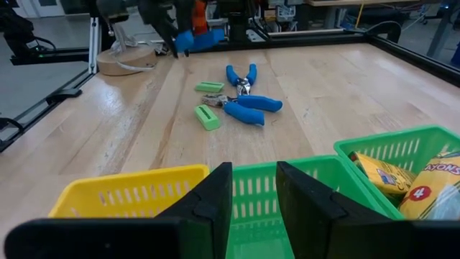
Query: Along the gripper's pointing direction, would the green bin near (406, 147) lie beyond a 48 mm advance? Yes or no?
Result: Yes
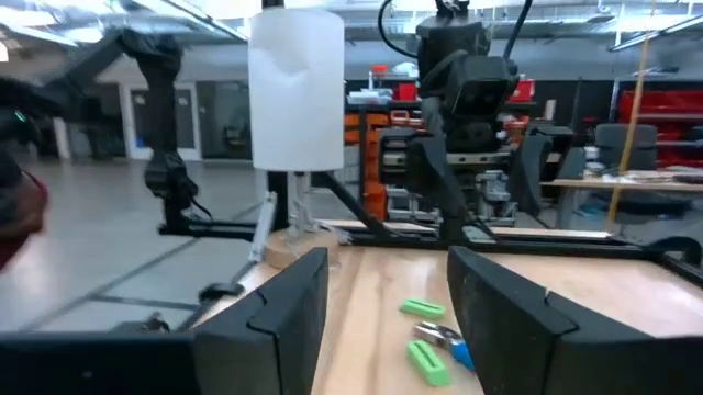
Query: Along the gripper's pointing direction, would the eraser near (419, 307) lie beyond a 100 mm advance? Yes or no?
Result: Yes
